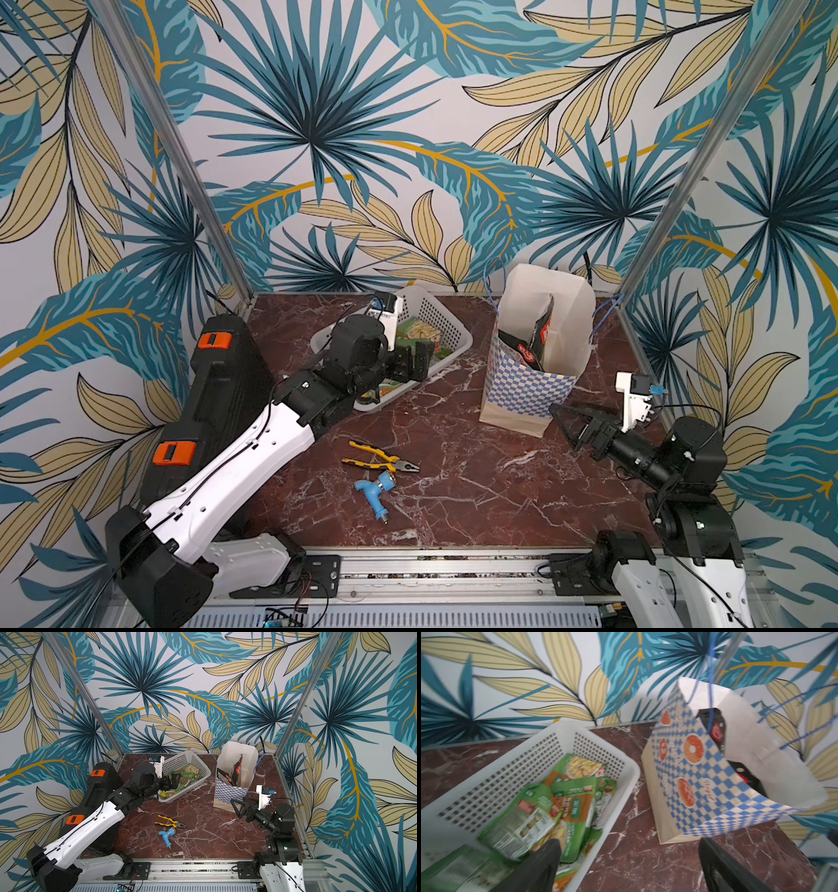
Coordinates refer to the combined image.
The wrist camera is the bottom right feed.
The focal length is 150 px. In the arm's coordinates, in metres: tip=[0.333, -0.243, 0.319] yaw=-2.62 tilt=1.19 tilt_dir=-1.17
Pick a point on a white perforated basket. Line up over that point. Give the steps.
White perforated basket: pixel (511, 771)
Spot straight below the gripper: (591, 877)
Gap right in the image: about -0.209 m
Gap up in the image: about 0.172 m
Image right, in the arm's axes = (cos(yaw), sin(yaw)) = (cos(-2.62), sin(-2.62)) = (-0.867, -0.498)
Image up, in the arm's axes = (-sin(yaw), cos(yaw)) = (0.498, -0.867)
Move = gap right * image right + gap up * image up = -0.209 * (-0.867, -0.498) + 0.172 * (0.498, -0.867) = (0.267, -0.045) m
Goal = tip + move = (0.333, -0.243) + (0.267, -0.045) = (0.600, -0.288) m
Distance to move = sqrt(0.267^2 + (-0.045)^2) = 0.271 m
Lined up already (within 0.02 m)? 0.271 >= 0.02, so no
